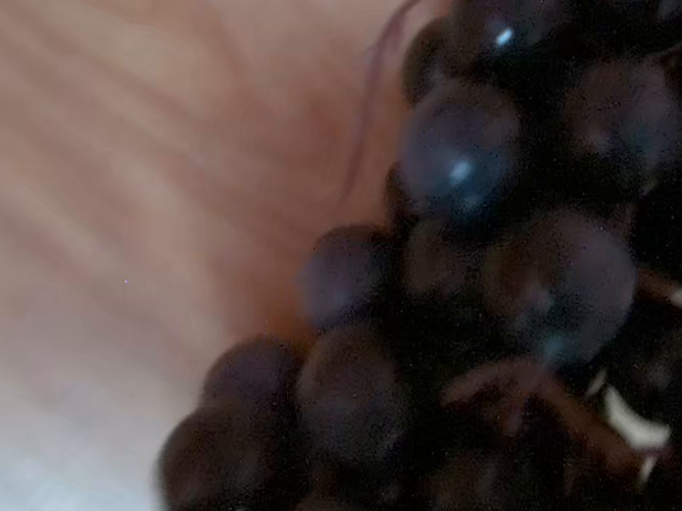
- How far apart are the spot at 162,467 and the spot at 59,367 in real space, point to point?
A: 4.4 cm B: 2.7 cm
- A
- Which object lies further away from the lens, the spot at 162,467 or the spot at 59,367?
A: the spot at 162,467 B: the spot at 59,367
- B
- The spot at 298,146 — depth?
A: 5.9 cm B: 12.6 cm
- B
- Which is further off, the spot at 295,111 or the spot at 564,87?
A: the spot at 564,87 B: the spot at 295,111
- B
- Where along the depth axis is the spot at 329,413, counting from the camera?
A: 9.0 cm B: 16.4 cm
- A
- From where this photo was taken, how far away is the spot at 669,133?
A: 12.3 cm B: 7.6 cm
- B
